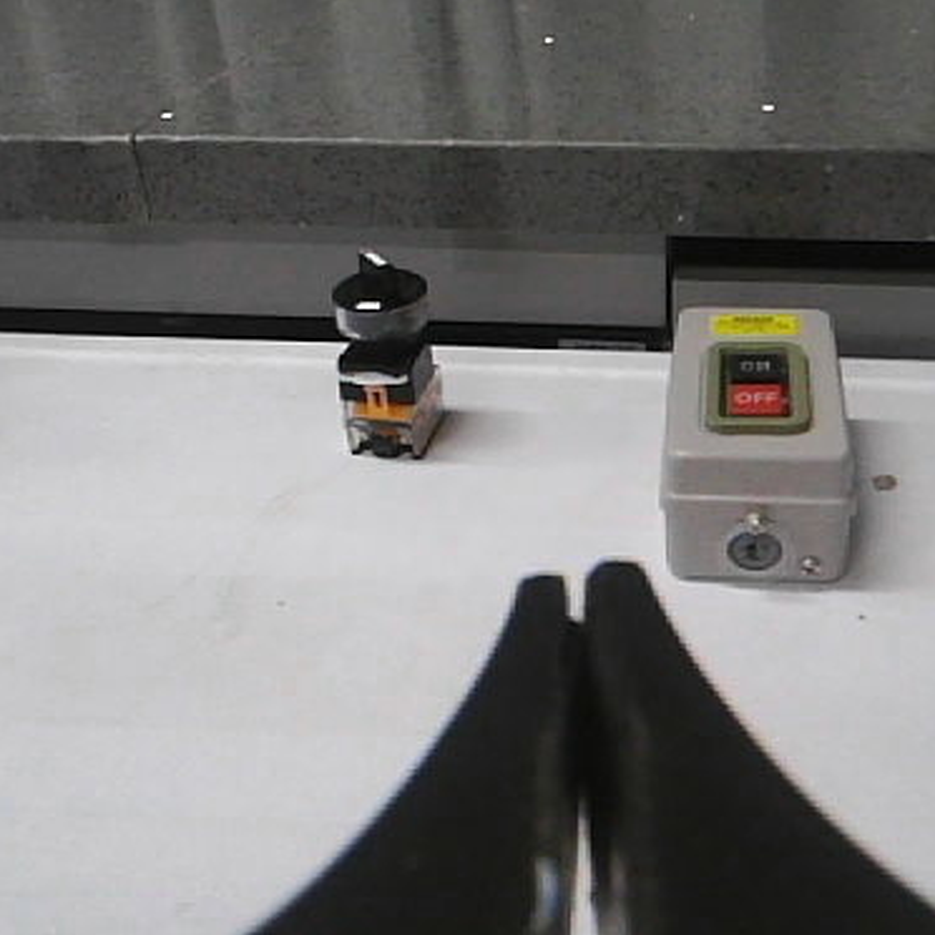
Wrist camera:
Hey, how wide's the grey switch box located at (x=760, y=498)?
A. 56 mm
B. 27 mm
A
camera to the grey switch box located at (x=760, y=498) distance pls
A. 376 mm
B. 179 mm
A
